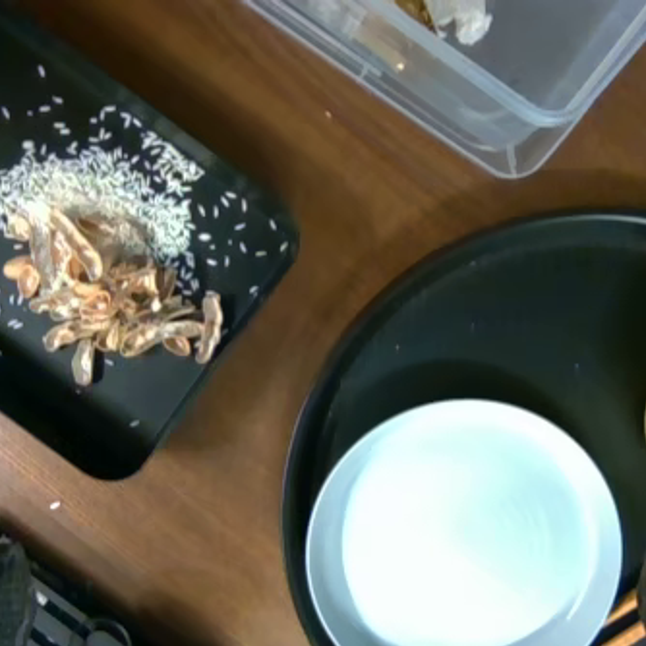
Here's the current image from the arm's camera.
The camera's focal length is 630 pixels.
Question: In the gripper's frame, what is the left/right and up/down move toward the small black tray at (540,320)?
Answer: The sideways and vertical offset from the gripper's axis to the small black tray at (540,320) is 119 millimetres right and 79 millimetres down.

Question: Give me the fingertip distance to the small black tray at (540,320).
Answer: Around 314 millimetres to the small black tray at (540,320).

